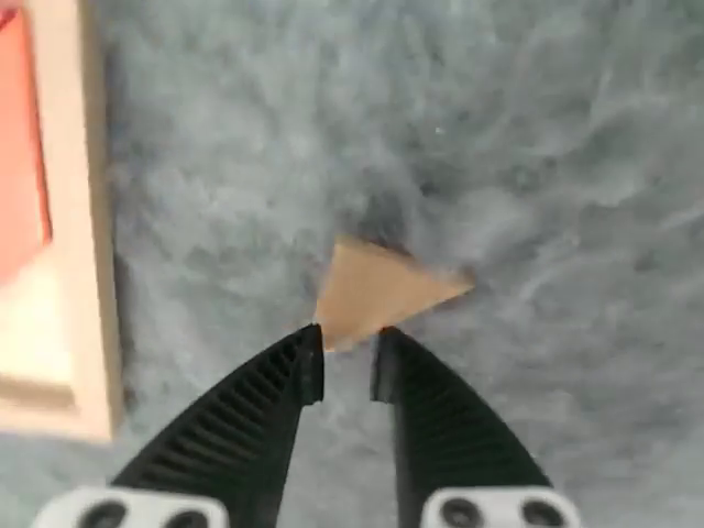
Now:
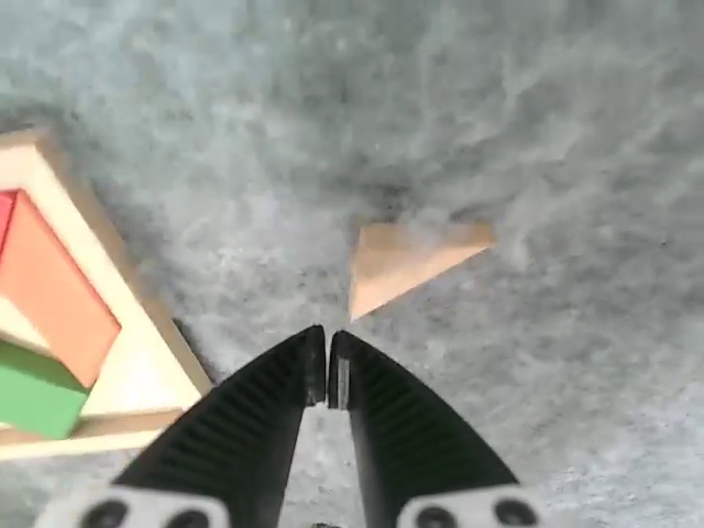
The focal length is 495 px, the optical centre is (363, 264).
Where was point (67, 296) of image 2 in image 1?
[5, 168]
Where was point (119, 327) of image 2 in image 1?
[49, 235]
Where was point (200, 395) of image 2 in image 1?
[104, 366]
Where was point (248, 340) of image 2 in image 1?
[194, 314]
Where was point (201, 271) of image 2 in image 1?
[184, 204]
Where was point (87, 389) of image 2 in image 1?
out of view
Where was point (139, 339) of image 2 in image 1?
[65, 260]
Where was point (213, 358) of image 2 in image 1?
[140, 325]
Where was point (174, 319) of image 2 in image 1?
[117, 256]
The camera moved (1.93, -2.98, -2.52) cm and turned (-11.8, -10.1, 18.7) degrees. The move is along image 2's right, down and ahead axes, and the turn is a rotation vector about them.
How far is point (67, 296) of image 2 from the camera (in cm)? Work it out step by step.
In image 1: (5, 168)
Lens distortion: small
With the camera's turn undone = (5, 168) rotated by (11.8, 10.1, -18.7) degrees = (87, 176)
Parallax in y = 176 − 296 = -120 px
Pixels from centre = 176 − 264 = -88 px
Depth = (focal length × move down − pixels from centre × move ahead) ÷ parallax = (495 × (-2.98) − (-88) × (-2.52)) ÷ (-120) = (-1475.1 − 221.76) ÷ (-120) = -1696.86 ÷ (-120) = 14.1 cm
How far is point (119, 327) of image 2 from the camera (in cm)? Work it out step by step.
In image 1: (49, 235)
Lens distortion: small
With the camera's turn undone = (49, 235) rotated by (11.8, 10.1, -18.7) degrees = (147, 222)
Parallax in y = 222 − 327 = -105 px
Pixels from centre = 222 − 264 = -42 px
Depth = (focal length × move down − pixels from centre × move ahead) ÷ parallax = (495 × (-2.98) − (-42) × (-2.52)) ÷ (-105) = (-1475.1 − 105.84) ÷ (-105) = -1580.94 ÷ (-105) = 15.1 cm
